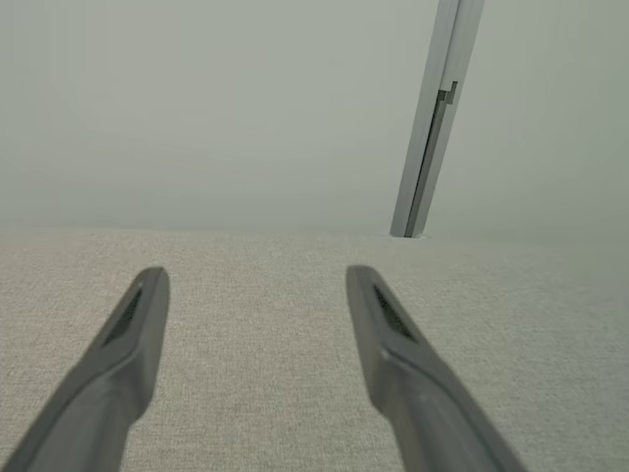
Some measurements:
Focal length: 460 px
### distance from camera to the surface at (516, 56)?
72.3 centimetres

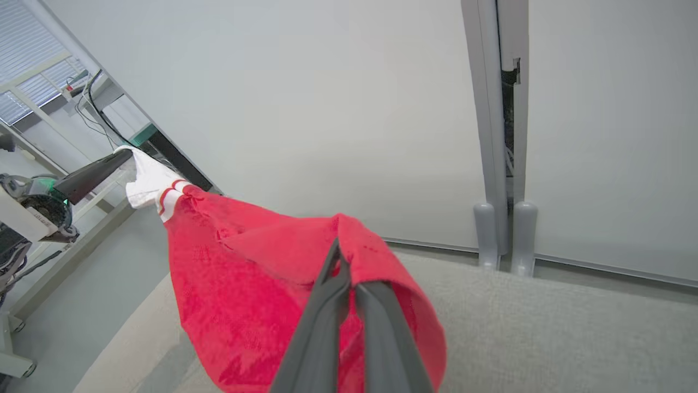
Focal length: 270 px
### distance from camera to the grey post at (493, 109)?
37.1 centimetres

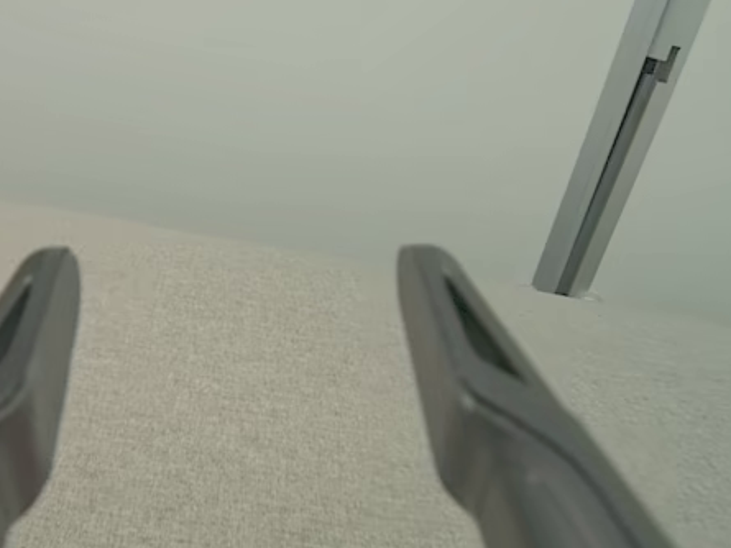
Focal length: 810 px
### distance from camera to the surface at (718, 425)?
41.6 centimetres

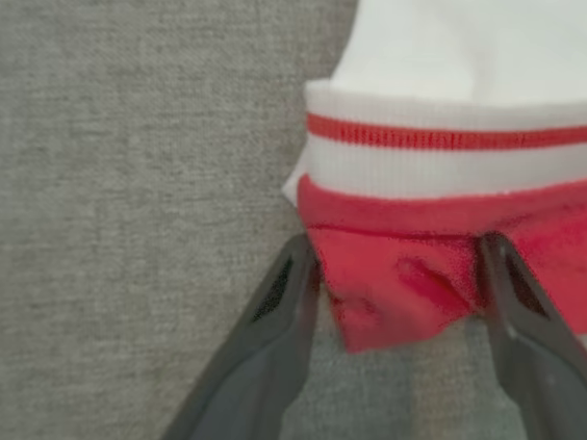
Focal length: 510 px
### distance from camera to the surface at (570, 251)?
9.8 centimetres

